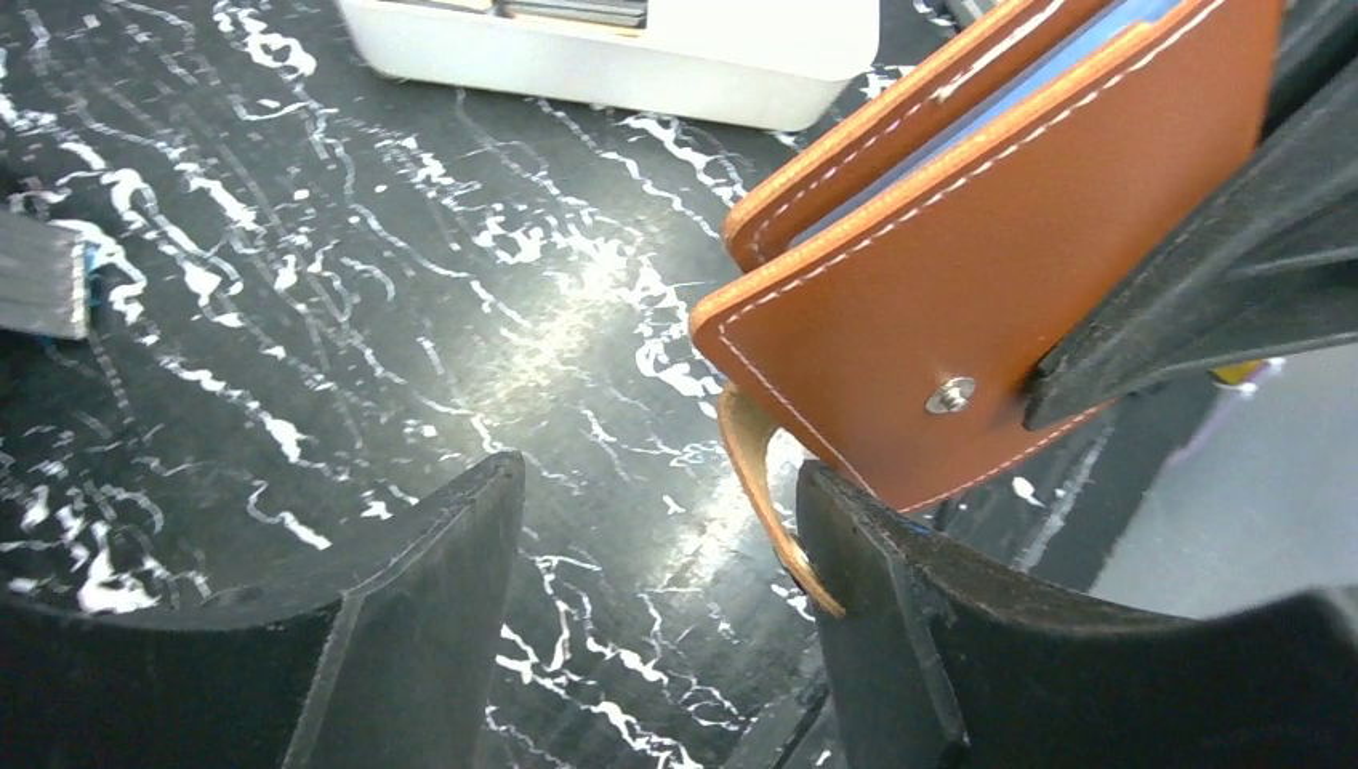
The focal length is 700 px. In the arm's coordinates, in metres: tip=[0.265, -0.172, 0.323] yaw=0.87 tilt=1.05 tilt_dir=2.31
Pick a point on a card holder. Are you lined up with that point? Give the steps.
Card holder: at (879, 335)
Spot straight below the gripper: (559, 493)
Offset right in the image: about 0.021 m
Offset up in the image: about 0.017 m
Image right, in the arm's axes = (cos(yaw), sin(yaw)) = (cos(0.87), sin(0.87)) = (0.645, 0.764)
Image up, in the arm's axes = (-sin(yaw), cos(yaw)) = (-0.764, 0.645)
Move = offset right * image right + offset up * image up = 0.021 * (0.645, 0.764) + 0.017 * (-0.764, 0.645) = (0.001, 0.027) m
Target = tip + move = (0.265, -0.172) + (0.001, 0.027) = (0.266, -0.145) m
Distance to move = sqrt(0.001^2 + 0.027^2) = 0.027 m
Lined up (within 0.02 m)? 0.027 >= 0.02, so no
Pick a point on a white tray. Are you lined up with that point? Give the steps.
White tray: at (747, 63)
Spot straight below the gripper: (559, 493)
Offset right in the image: about 0.103 m
Offset up in the image: about 0.264 m
Image right, in the arm's axes = (cos(yaw), sin(yaw)) = (cos(0.87), sin(0.87)) = (0.645, 0.764)
Image up, in the arm's axes = (-sin(yaw), cos(yaw)) = (-0.764, 0.645)
Move = offset right * image right + offset up * image up = 0.103 * (0.645, 0.764) + 0.264 * (-0.764, 0.645) = (-0.135, 0.249) m
Target = tip + move = (0.265, -0.172) + (-0.135, 0.249) = (0.130, 0.077) m
Distance to move = sqrt((-0.135)^2 + 0.249^2) = 0.283 m
Lined up (within 0.02 m)? 0.283 >= 0.02, so no
